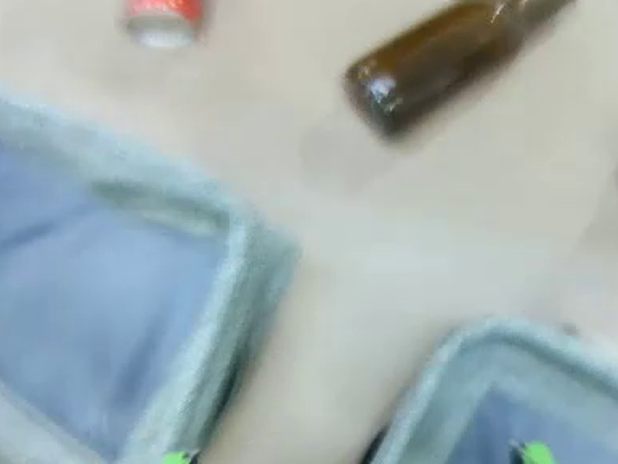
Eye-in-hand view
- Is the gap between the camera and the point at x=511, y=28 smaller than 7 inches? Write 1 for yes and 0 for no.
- 0
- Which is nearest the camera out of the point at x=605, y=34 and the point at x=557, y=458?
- the point at x=557, y=458
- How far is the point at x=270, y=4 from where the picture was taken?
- 16.2 inches
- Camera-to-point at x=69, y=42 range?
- 16.6 inches
